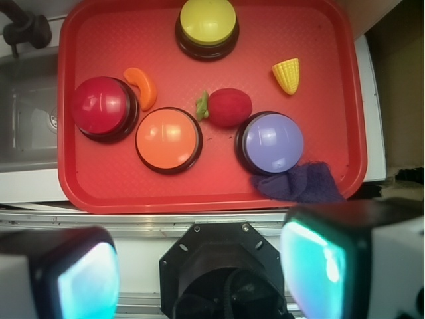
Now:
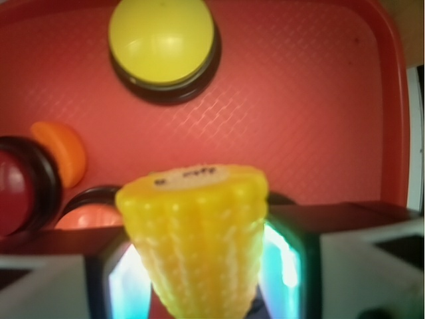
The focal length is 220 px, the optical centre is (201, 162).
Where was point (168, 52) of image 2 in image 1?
[211, 27]
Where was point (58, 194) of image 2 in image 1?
[137, 114]
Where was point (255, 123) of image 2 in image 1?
[260, 73]
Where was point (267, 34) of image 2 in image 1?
[264, 24]
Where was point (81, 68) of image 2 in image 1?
[155, 41]
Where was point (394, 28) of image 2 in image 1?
[342, 16]
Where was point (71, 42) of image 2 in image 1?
[149, 27]
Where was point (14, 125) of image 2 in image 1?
[110, 73]
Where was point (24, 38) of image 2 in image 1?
[119, 23]
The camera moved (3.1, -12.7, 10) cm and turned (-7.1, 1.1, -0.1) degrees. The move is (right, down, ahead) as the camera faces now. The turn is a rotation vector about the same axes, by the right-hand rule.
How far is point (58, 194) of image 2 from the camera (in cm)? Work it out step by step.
In image 1: (137, 114)
Lens distortion: too large to triangulate
Depth by eye: about 17.9 cm
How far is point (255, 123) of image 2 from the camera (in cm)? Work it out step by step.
In image 1: (260, 73)
Lens distortion: small
With the camera's turn undone = (260, 73) rotated by (7.1, -1.1, 0.1) degrees = (259, 40)
Shift in y = 40 - 123 = -83 px
Pixels from centre = 40 - 162 = -122 px
Depth = (focal length * move down - pixels from centre * move ahead) / shift = (220 * (-12.7) - (-122) * 10) / (-83) = (-2794 - (-1220)) / (-83) = -1574 / (-83) = 19.0 cm
